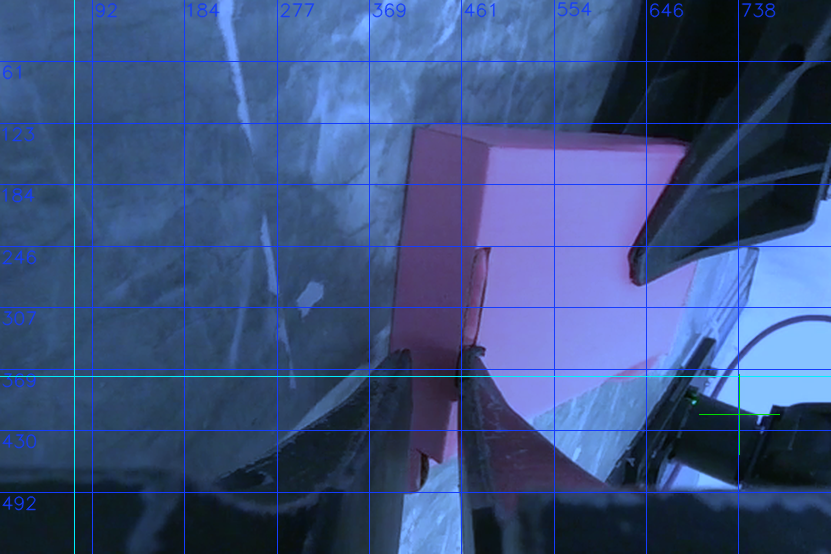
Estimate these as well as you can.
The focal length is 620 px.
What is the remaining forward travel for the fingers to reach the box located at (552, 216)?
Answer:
1.4 inches
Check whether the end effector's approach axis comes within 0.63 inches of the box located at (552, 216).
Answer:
no
